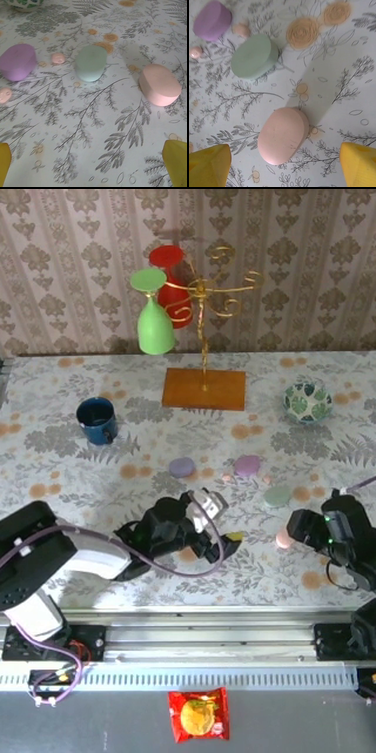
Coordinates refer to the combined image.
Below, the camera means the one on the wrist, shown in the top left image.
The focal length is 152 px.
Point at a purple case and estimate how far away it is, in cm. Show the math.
Pixel: (17, 61)
Edges: (3, 76), (32, 46)
Size in the image = √((32 − 3)² + (76 − 46)²) = 42 px
True size ≈ 5.8 cm
Distance = focal length × true size ÷ size in the image = 152 × 5.8 ÷ 42 = 21.0 cm
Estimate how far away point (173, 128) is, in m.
0.175
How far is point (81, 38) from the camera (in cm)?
28.4
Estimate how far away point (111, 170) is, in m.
0.144
